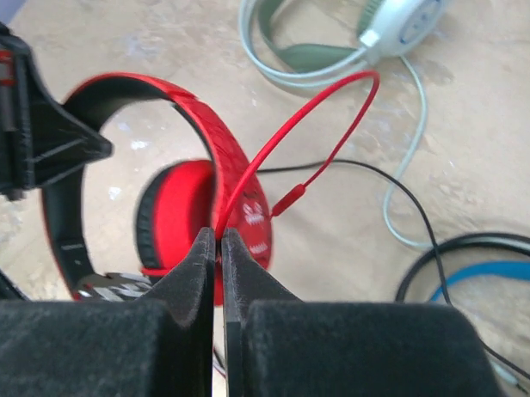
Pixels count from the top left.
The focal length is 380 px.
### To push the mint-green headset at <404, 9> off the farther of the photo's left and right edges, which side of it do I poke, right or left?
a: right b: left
a

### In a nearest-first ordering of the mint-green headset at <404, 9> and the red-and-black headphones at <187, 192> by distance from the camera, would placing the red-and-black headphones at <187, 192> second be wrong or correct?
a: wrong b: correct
a

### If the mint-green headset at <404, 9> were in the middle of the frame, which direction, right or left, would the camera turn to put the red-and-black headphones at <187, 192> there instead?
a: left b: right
a

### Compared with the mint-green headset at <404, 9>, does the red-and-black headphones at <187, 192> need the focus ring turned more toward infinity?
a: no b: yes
a

